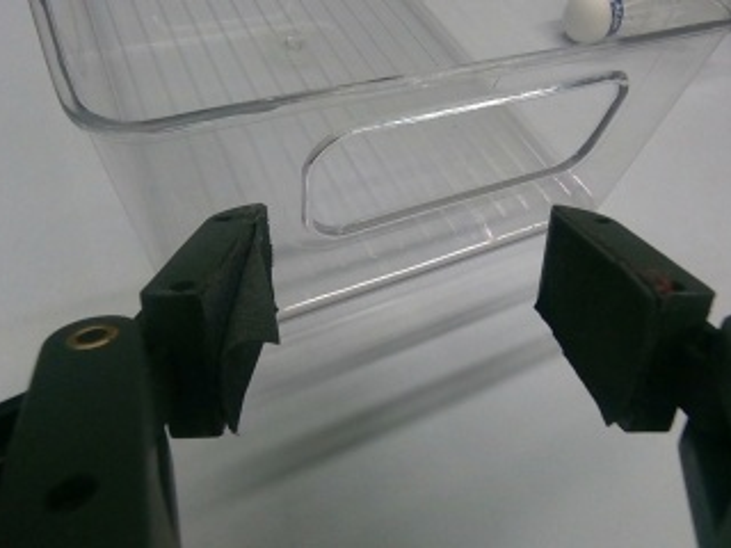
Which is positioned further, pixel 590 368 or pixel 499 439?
pixel 499 439

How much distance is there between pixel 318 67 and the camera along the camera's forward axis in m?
0.212

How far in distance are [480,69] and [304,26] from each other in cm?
16.0

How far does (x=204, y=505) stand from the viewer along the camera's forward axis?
0.384 ft

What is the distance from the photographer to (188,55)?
20.6cm

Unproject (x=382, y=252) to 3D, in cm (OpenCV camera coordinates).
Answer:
(0.6, -0.7, 16.2)

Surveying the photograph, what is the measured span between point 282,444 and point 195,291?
69 mm

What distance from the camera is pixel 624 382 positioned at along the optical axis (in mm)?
78

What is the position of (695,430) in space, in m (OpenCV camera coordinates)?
(0.048, 0.023, 0.069)

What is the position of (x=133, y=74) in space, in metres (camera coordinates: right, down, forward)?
(-0.091, -0.079, 0.197)

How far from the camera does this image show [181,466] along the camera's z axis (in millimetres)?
121

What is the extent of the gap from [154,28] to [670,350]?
229mm

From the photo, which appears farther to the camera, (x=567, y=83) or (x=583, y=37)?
(x=583, y=37)

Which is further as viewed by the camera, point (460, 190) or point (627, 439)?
point (460, 190)

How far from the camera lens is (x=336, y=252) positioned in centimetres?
16.0

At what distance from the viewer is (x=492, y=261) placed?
16.6 centimetres

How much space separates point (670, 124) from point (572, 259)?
7.01 inches

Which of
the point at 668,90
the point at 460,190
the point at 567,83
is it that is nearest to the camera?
the point at 567,83

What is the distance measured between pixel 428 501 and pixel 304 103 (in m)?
0.097

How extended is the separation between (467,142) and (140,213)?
139mm

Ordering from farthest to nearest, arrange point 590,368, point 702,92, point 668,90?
point 702,92 → point 668,90 → point 590,368

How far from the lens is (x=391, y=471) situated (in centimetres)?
12.6

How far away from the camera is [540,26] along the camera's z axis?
0.838 ft
